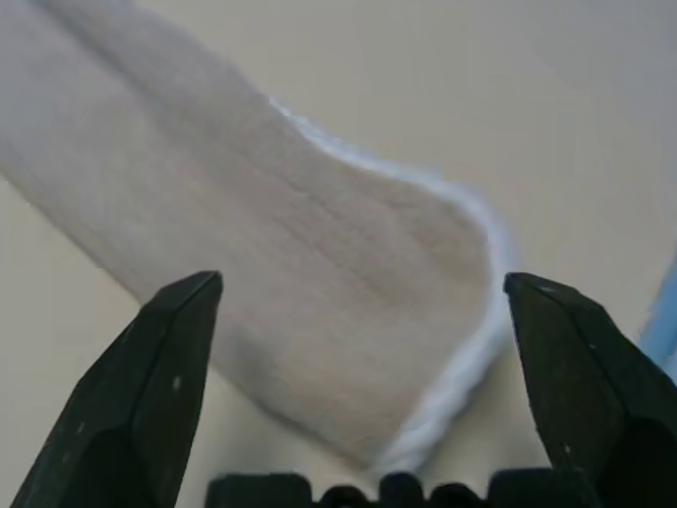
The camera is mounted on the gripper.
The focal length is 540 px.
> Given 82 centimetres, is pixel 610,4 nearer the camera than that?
yes
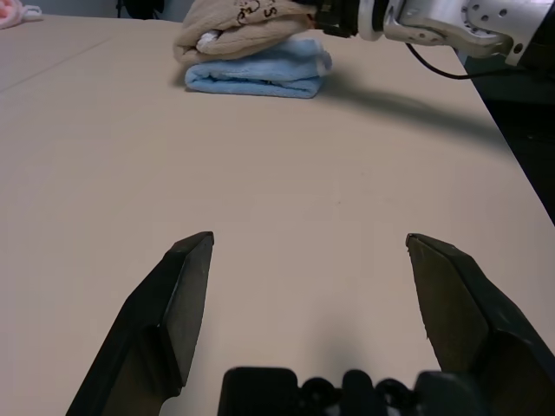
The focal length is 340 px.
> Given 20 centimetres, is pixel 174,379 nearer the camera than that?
yes
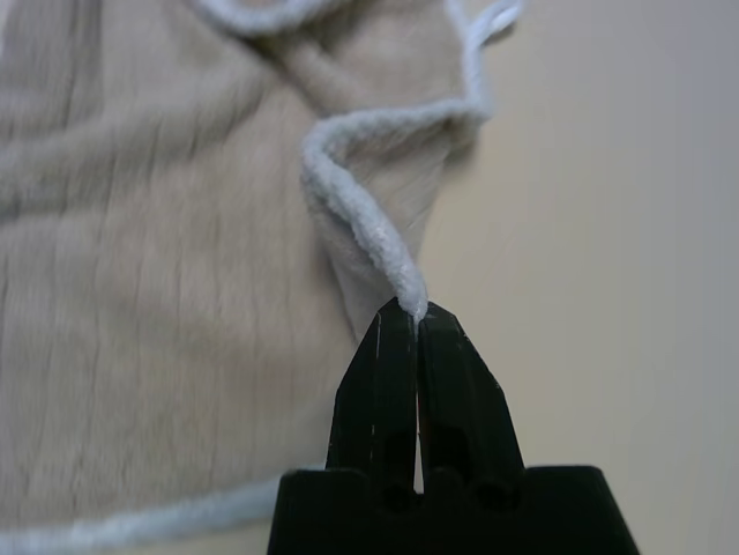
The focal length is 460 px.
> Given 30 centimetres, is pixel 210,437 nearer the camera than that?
yes
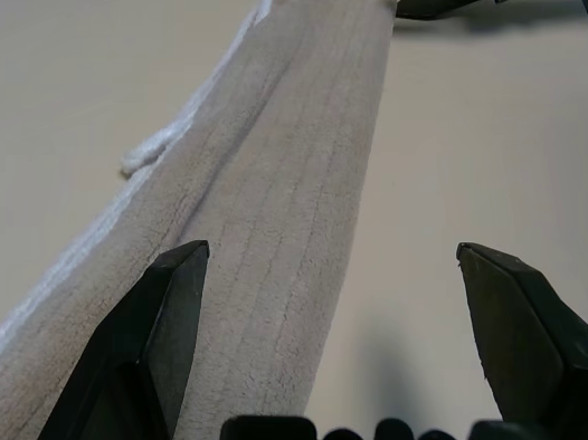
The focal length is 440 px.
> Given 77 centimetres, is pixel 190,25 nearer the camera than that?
yes
